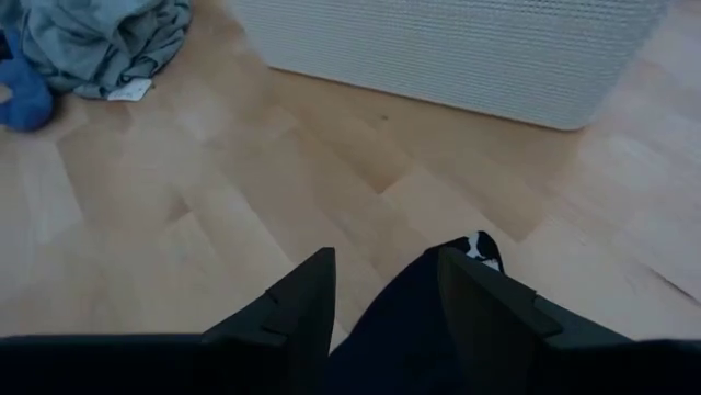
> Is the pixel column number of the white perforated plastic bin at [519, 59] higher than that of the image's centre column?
Yes.
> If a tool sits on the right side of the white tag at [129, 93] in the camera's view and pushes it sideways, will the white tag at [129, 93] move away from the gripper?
Yes.
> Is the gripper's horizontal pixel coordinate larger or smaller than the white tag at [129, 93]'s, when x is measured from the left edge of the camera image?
Larger.
